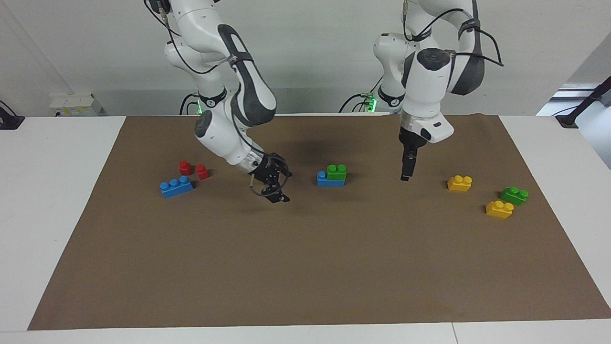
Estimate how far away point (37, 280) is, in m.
0.836
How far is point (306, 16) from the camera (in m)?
1.538
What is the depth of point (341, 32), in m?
1.606
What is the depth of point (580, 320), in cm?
80.7
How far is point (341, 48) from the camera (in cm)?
168.8
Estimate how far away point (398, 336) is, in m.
0.772
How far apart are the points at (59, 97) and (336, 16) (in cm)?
176.7
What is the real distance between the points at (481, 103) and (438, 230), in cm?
156.6
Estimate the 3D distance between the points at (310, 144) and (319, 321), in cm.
63.0
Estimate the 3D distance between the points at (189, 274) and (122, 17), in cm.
138.9
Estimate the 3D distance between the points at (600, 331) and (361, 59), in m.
1.541
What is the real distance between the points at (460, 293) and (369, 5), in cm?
137.1
